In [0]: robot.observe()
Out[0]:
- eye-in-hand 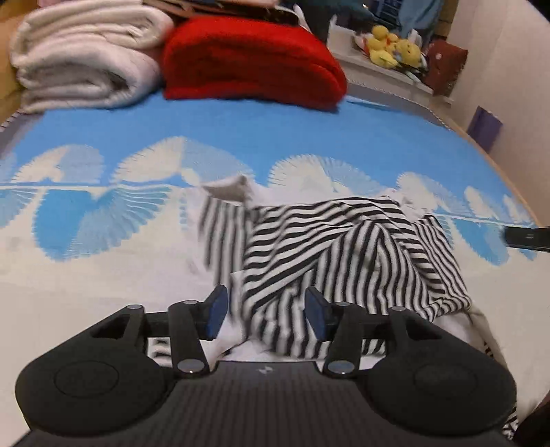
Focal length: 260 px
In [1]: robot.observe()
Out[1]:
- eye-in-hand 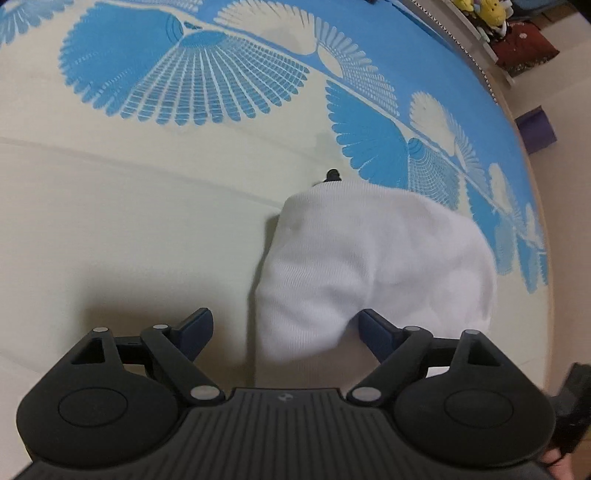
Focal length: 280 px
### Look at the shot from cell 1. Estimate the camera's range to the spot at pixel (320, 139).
I'd say 9.9 inches.

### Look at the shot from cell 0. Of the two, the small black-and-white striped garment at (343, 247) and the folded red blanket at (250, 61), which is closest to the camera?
The small black-and-white striped garment is closest.

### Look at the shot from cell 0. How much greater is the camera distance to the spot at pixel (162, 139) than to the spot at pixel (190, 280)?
Close to 7.6 inches.

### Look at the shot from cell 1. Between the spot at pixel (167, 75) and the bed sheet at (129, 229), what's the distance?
About 5.5 inches, straight-line.

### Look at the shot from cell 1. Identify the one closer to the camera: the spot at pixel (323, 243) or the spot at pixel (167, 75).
The spot at pixel (323, 243) is the nearer one.

